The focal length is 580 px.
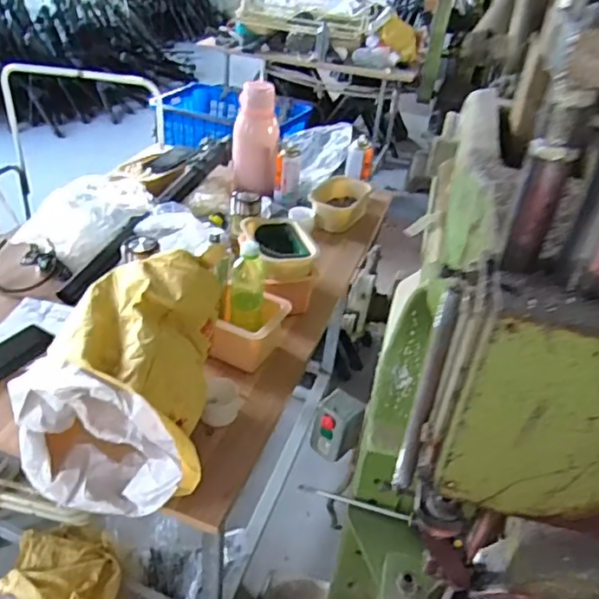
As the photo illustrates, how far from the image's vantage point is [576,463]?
0.271 meters

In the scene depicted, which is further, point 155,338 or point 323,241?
point 323,241

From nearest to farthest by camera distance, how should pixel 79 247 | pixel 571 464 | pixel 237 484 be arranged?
pixel 571 464, pixel 237 484, pixel 79 247

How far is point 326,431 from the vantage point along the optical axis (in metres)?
0.801

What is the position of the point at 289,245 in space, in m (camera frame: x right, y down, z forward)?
(-0.021, -0.115, 1.225)

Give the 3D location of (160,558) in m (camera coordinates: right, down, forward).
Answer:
(-0.352, 0.655, 1.466)

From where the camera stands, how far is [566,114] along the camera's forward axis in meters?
0.201

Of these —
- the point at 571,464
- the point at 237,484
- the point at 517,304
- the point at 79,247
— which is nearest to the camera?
the point at 517,304

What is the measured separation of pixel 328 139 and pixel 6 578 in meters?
1.340

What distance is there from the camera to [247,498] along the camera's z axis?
65.98 inches

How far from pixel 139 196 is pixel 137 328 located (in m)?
0.652

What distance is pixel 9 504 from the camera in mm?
1418

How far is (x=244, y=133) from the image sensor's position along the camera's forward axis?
60.96 inches

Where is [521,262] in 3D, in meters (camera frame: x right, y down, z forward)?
(0.097, -0.017, 0.256)

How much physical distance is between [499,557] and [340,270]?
1.133m

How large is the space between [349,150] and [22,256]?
901 mm

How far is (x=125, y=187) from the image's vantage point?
4.713 ft

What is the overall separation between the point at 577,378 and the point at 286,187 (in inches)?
54.21

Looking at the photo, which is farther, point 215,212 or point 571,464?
point 215,212

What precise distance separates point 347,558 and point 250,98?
1140mm

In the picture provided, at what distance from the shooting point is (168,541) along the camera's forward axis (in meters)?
1.492

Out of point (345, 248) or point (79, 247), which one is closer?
point (79, 247)

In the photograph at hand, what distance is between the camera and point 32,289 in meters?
1.210
